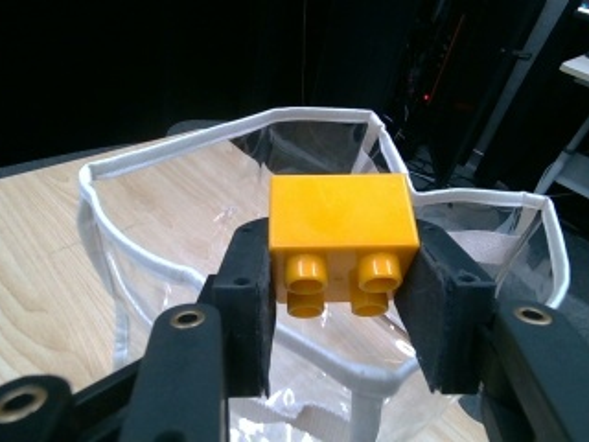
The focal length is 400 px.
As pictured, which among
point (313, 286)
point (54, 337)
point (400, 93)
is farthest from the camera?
point (400, 93)

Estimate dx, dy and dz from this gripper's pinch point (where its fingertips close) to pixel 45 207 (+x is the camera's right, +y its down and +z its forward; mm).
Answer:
(-301, -23, 357)

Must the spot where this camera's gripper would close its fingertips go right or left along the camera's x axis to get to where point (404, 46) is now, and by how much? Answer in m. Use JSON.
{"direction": "right", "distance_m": 0.401}

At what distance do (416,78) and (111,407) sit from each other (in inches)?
82.11

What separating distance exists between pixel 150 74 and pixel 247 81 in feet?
1.232

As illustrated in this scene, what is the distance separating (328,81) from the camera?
1608 millimetres

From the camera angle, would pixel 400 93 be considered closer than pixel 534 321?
No

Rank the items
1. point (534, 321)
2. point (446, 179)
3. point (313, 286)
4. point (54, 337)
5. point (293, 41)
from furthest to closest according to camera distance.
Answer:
1. point (446, 179)
2. point (293, 41)
3. point (54, 337)
4. point (313, 286)
5. point (534, 321)

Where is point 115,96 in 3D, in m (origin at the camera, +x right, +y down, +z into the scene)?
(-0.612, -0.425, 1.376)

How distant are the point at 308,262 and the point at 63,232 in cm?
44.0

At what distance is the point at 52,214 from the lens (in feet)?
1.513

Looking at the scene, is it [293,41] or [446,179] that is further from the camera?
[446,179]

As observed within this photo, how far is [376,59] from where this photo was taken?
1504mm

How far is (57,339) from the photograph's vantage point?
349 mm

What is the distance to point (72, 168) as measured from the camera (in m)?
0.530

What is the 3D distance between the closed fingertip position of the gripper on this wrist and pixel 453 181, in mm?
2044

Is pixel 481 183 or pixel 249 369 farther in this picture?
pixel 481 183

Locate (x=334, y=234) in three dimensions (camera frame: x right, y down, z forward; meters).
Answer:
(0.009, 0.003, 0.088)

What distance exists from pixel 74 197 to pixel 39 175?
0.214ft

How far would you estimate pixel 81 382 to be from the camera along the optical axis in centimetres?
32.5

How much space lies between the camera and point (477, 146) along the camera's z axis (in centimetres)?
203.4

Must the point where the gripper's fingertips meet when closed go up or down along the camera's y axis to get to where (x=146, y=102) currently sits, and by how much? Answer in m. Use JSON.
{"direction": "up", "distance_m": 0.439}

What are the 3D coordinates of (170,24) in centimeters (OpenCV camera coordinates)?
(-42.1, -66.6, 136.2)

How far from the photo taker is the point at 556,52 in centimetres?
163.6

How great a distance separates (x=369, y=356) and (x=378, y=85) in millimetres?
1370

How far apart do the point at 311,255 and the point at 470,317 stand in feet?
0.111

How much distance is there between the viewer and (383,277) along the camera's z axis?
0.280 ft
